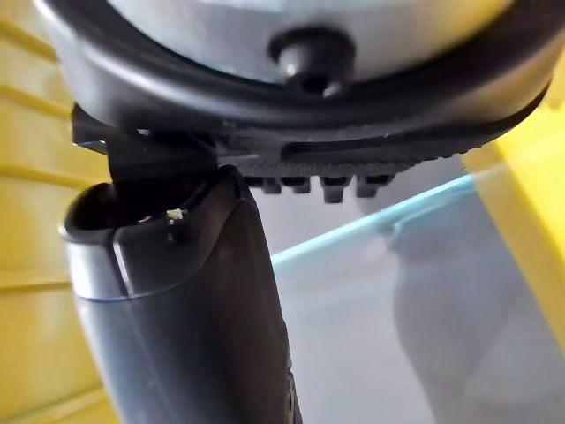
<question>what depth is the spot at (258, 122) at
Give it in inches.</question>
<answer>2.2</answer>
<question>Taking depth into account, what's the distance between the spot at (398, 140) and the spot at (241, 393)? Give it in inches.</question>
<answer>2.9</answer>
<question>Tell me the distance from the camera to the spot at (222, 238). Give it in inches.</question>
<answer>2.6</answer>
<question>Report the depth value at the spot at (213, 230). Give it in inches.</question>
<answer>2.5</answer>
<question>So how far away from us is the spot at (398, 140) in this picture? Give it in inches.</question>
<answer>2.7</answer>
<question>Looking at this photo, what's the depth of the spot at (244, 397)? Give it in inches.</question>
<answer>2.7</answer>
<question>What's the spatial distance between the spot at (222, 238) and the spot at (244, 397)? Give it in inches.</question>
<answer>1.6</answer>
<question>Could you estimate how far the spot at (241, 393) is from the camera? Give it in inches.</question>
<answer>2.7</answer>
